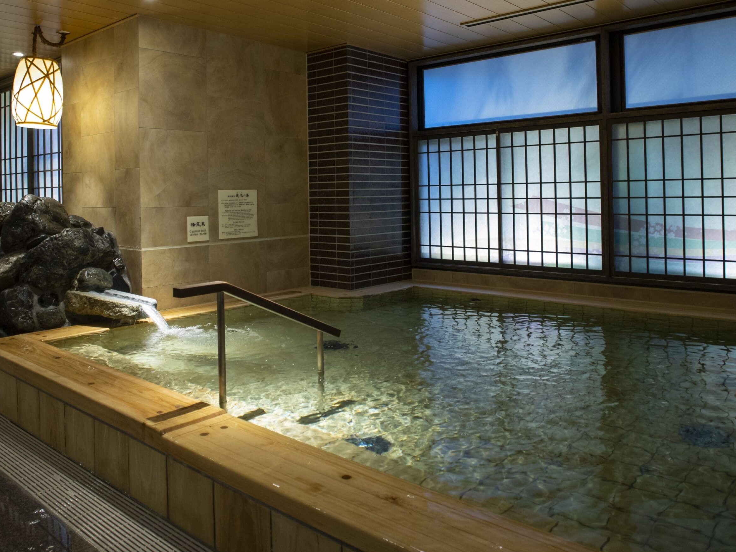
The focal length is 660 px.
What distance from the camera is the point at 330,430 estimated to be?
3.38m

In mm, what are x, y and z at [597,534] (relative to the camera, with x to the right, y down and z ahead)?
(794, 897, 2292)

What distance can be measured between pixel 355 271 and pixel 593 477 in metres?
5.72

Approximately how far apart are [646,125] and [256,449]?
6.18 metres

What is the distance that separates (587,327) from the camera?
5973 mm

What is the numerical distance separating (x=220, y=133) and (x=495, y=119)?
3461 millimetres

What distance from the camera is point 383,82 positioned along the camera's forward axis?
8655 millimetres

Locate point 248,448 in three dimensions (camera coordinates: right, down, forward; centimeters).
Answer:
(-46, 67, 255)

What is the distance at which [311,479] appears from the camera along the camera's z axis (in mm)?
2256

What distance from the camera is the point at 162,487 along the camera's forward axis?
2705 mm

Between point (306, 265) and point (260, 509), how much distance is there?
645 cm

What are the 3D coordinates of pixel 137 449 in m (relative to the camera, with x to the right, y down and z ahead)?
(-1.01, 0.76, 2.88)

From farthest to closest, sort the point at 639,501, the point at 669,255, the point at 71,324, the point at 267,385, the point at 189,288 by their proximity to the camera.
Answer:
the point at 669,255
the point at 71,324
the point at 267,385
the point at 189,288
the point at 639,501

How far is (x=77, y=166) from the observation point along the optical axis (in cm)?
766

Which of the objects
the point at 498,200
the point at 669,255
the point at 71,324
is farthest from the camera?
the point at 498,200

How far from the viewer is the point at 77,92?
7.56 m

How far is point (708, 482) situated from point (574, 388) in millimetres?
1358

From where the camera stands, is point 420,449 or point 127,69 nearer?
point 420,449

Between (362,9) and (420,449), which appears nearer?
(420,449)

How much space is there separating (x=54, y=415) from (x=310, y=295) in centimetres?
454

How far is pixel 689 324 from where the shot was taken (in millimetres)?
5991

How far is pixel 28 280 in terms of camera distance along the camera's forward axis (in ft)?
19.0

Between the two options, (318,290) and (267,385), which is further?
(318,290)
